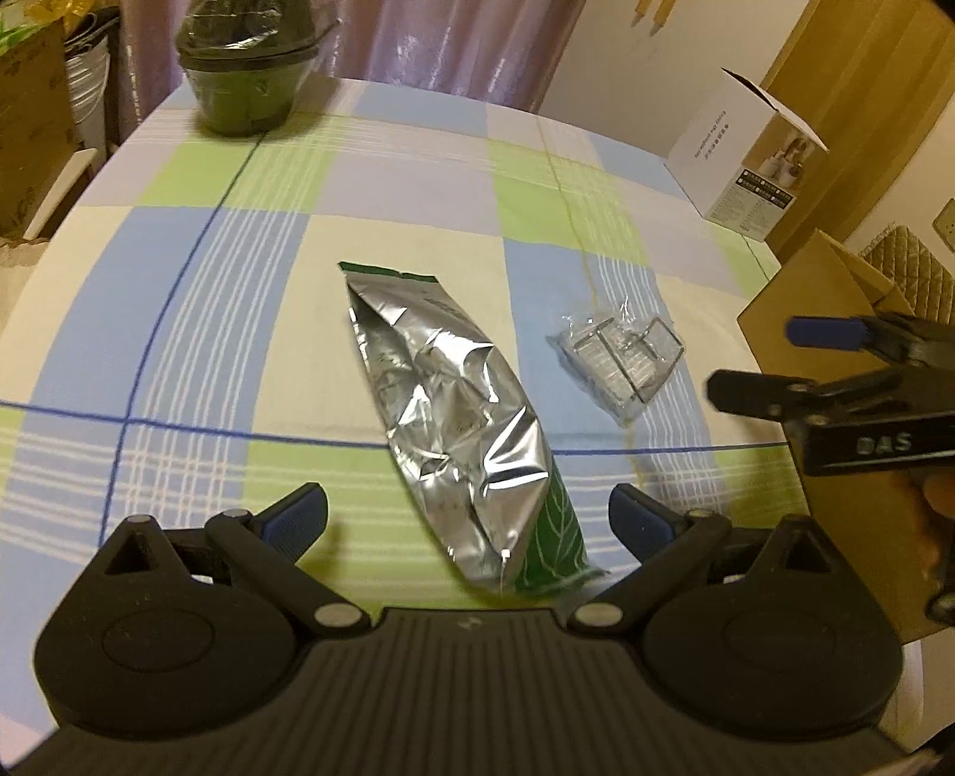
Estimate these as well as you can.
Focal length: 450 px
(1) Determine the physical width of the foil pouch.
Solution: 2.7 in.
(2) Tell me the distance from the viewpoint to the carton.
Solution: 11.5 in.
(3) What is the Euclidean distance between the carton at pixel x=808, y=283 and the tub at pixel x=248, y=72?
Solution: 19.5 in.
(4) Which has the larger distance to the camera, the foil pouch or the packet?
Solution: The packet.
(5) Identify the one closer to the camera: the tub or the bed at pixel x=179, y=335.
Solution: The bed.
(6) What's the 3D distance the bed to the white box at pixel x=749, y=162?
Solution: 23.1 in.
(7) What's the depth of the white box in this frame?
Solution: 16.0 in.
